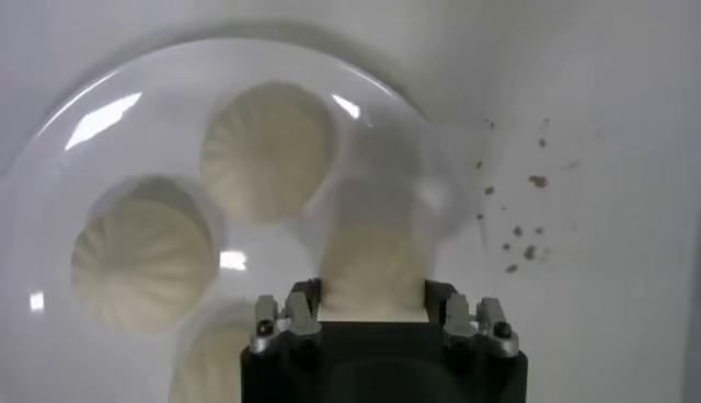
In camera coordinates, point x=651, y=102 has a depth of 30.1 centimeters.
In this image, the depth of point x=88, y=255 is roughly 21.6 centimeters.
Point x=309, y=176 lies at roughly 24.3 centimeters from the camera.
